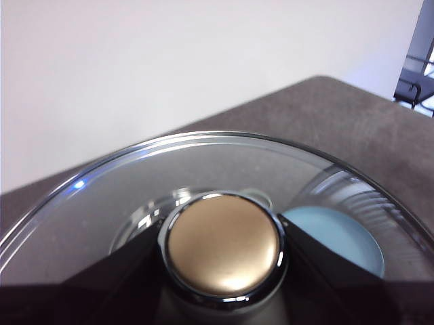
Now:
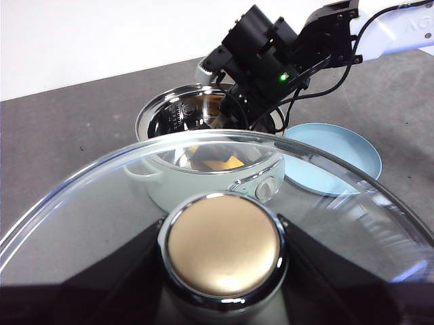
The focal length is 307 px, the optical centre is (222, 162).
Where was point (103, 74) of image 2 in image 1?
[67, 166]
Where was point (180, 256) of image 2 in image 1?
moved
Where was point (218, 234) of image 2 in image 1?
moved
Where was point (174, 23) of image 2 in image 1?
[140, 105]
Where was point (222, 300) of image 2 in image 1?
moved
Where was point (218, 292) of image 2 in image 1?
moved
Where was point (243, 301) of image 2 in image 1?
moved
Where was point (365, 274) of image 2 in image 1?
on the gripper
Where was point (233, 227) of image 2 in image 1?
moved
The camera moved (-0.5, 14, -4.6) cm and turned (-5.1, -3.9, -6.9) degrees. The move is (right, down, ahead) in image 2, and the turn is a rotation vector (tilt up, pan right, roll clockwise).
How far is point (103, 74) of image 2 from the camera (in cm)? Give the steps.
Same point in image 1: (67, 166)
Lens distortion: small
Corrected for the turn = (67, 166) rotated by (5.1, 3.9, 6.9) degrees = (94, 122)
Parallax in y = 122 − 74 = 48 px
Pixels from centre = 122 − 162 = -40 px
Depth = (focal length × move down − pixels from centre × move ahead) / parallax = (307 × 14 − (-40) × (-4.6)) / 48 = (4298 − 184) / 48 = 4114 / 48 = 85.7 cm
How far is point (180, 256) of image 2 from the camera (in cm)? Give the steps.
Same point in image 1: it moved, so can't triangulate
Estimated depth ≈ 9.0 cm
